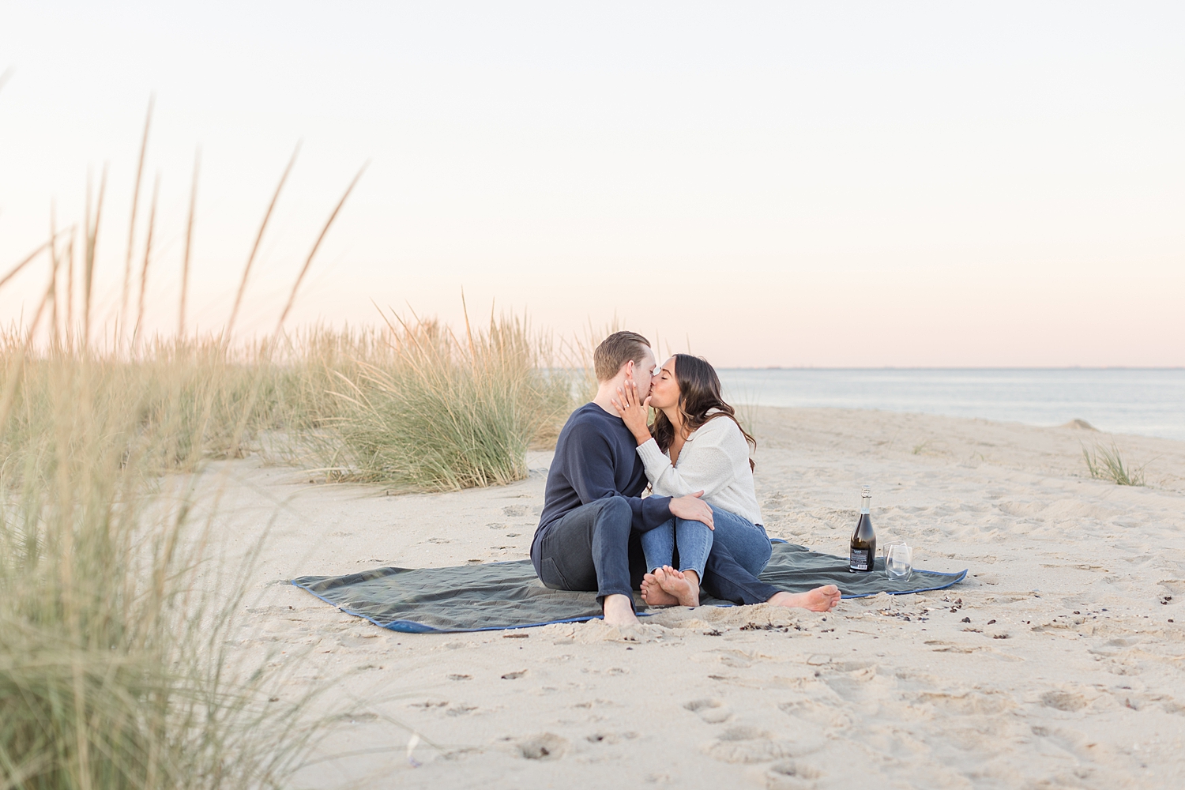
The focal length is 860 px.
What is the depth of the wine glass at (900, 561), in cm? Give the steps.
Opposite edges: (899, 541), (899, 580)
Real size ≈ 18.3 cm
Size in pixels = 580 - 541 = 39 px
Distance from the camera = focal length * real size / size in pixels = 860 * 18.3 / 39 = 403.5 cm
